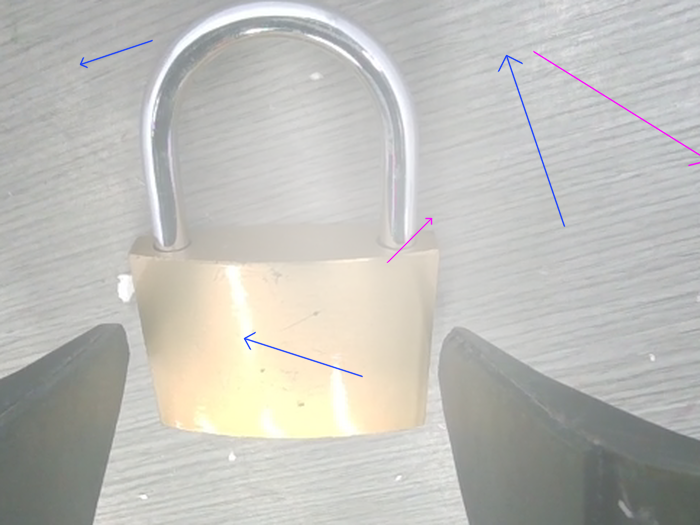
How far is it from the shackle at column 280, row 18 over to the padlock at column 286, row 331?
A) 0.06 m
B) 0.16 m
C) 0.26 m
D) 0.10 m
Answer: A)
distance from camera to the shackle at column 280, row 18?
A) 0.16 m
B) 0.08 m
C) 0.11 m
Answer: C)
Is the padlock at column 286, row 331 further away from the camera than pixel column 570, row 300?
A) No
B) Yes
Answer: A)
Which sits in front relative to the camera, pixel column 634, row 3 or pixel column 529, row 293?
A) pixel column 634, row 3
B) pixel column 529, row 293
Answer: A)
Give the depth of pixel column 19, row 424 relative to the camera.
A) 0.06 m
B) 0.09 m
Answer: B)
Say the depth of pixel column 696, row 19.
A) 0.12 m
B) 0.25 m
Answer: A)
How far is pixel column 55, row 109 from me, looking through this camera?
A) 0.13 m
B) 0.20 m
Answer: A)
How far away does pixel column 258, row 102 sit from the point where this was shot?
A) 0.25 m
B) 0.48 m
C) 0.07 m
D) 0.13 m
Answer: D)
